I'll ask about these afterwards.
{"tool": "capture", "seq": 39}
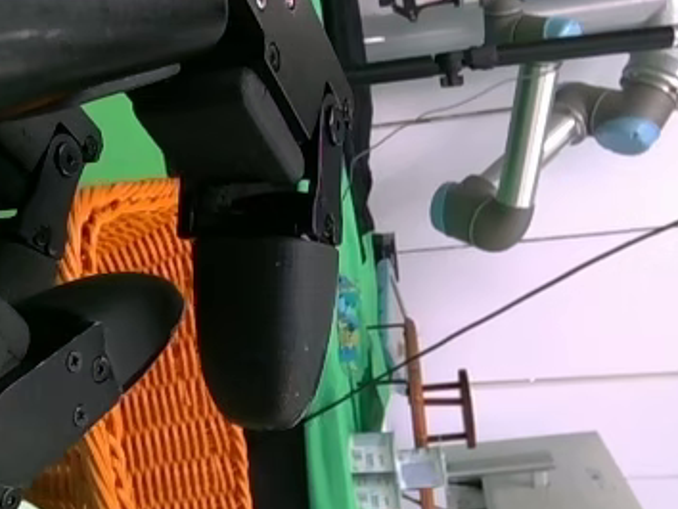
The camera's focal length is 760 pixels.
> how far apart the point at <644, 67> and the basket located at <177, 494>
1.40 meters
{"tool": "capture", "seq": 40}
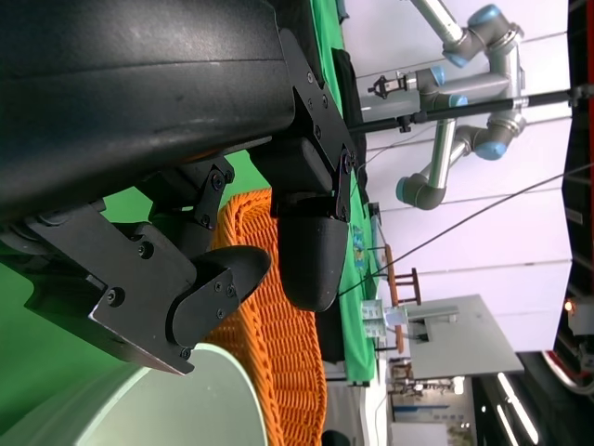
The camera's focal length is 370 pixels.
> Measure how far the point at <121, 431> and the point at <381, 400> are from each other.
1.30 meters
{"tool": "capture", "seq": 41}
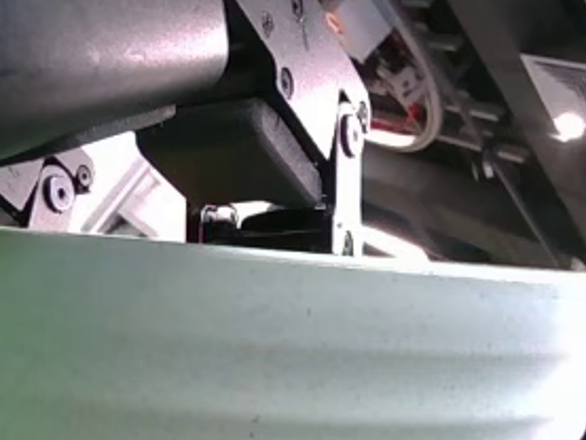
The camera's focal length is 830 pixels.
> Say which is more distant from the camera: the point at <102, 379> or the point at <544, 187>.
The point at <544, 187>
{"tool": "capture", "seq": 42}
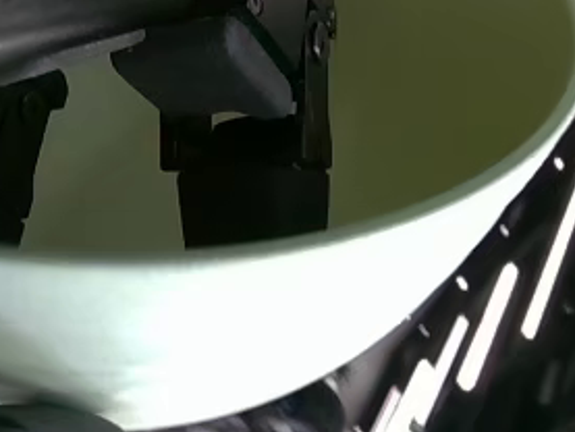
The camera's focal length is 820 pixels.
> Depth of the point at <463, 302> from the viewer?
5.68 meters
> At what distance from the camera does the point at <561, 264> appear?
5.41 meters
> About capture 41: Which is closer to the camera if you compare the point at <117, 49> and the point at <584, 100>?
The point at <117, 49>
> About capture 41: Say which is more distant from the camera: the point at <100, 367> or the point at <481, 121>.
The point at <481, 121>
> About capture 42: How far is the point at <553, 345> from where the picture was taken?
5.57 meters
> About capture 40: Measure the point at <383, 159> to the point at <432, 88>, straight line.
0.55 meters
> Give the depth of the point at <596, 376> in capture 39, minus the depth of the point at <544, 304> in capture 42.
-3.58 meters
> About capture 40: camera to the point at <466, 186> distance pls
1.80 meters
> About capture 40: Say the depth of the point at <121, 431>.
0.23 meters
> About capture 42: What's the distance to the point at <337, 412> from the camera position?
2.03 meters
